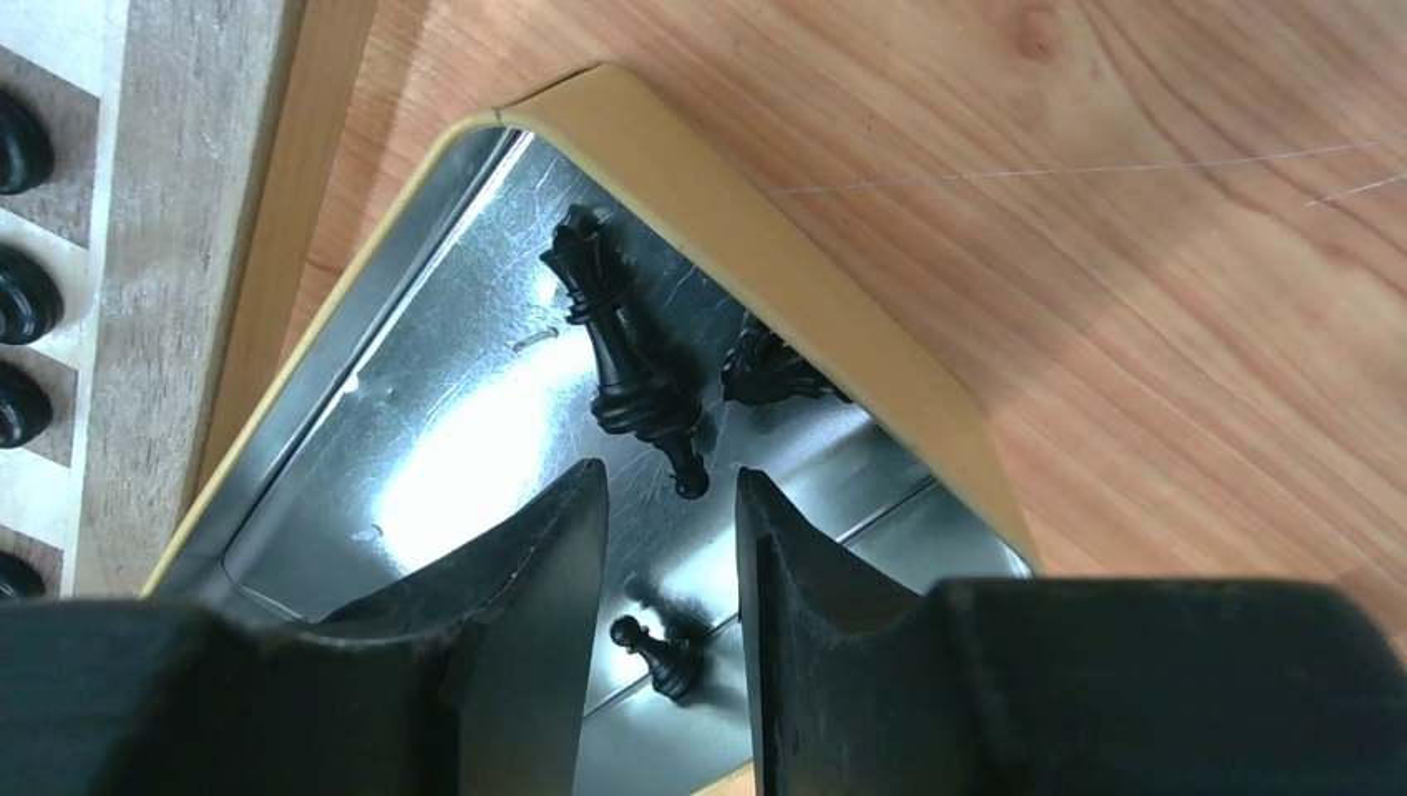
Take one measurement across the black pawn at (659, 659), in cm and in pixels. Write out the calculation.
Physical size ≈ 2.5 cm
Edges: (612, 635), (696, 678)
Apparent size = sqrt((696 - 612)^2 + (678 - 635)^2) = 94 px
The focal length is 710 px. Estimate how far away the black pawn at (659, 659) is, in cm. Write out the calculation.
Depth = focal length * physical size / apparent size = 710 * 2.5 / 94 = 18.9 cm
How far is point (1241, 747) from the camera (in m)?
0.030
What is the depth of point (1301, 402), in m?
0.143
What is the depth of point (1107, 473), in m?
0.157
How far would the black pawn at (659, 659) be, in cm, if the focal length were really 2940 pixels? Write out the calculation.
Depth = focal length * physical size / apparent size = 2940 * 2.5 / 94 = 78.2 cm
